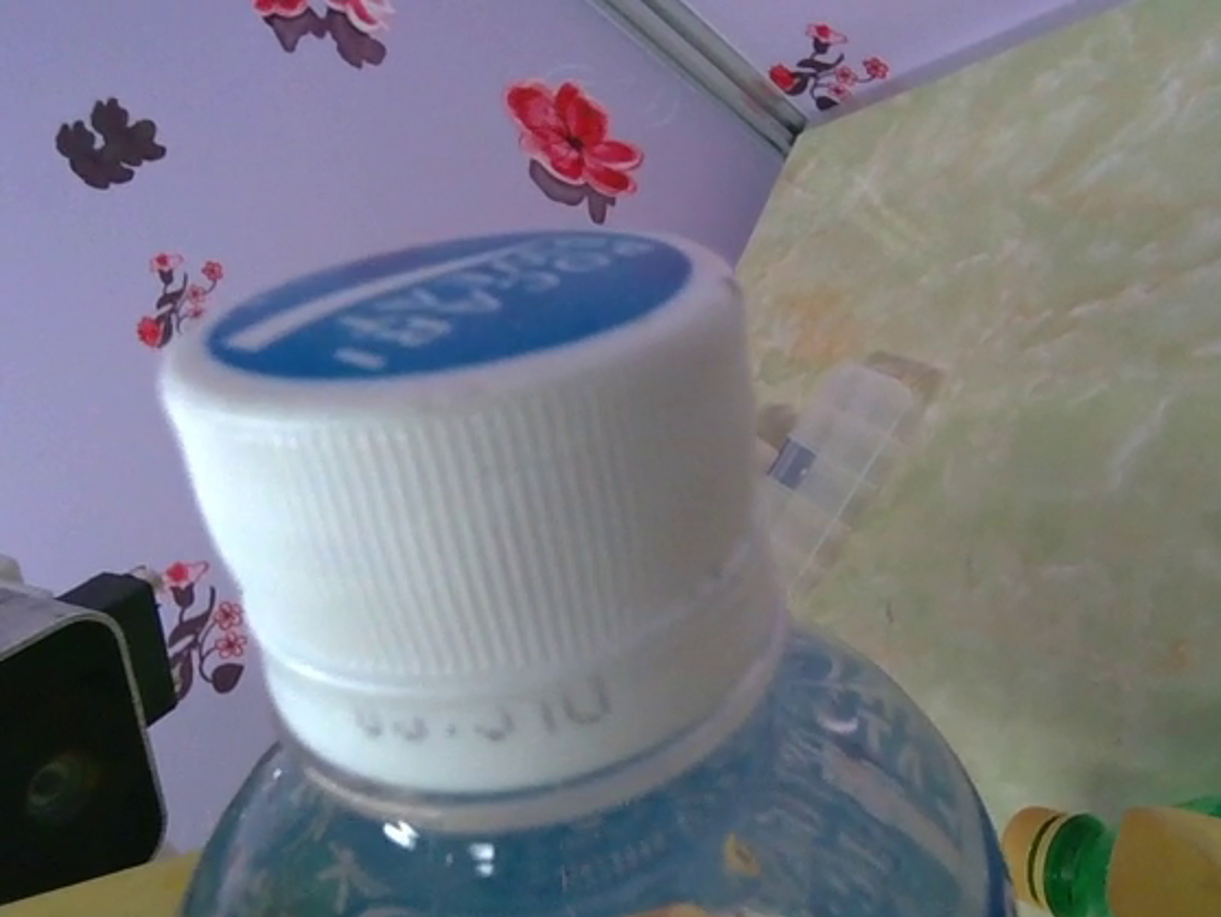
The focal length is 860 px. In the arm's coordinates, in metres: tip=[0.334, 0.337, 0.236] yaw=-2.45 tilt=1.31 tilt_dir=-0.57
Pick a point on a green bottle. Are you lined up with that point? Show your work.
Green bottle: pixel (1062, 865)
Spot straight below the gripper: (722, 860)
Offset right in the picture ≈ -0.051 m (as if seen from straight overhead; perspective puts the point's pixel right of the landing spot)
Offset up in the picture ≈ 0.056 m
Picture right, in the arm's axes = (cos(yaw), sin(yaw)) = (cos(-2.45), sin(-2.45)) = (-0.770, -0.638)
Picture up, in the arm's axes = (-sin(yaw), cos(yaw)) = (0.638, -0.770)
Move = offset right × picture right + offset up × picture up = -0.051 × (-0.770, -0.638) + 0.056 × (0.638, -0.770) = (0.075, -0.011) m
Target = tip + move = (0.334, 0.337) + (0.075, -0.011) = (0.409, 0.326) m
Length of the move = √(0.075² + (-0.011)²) = 0.076 m
Lined up (within 0.02 m)? 0.076 ≥ 0.02, so no
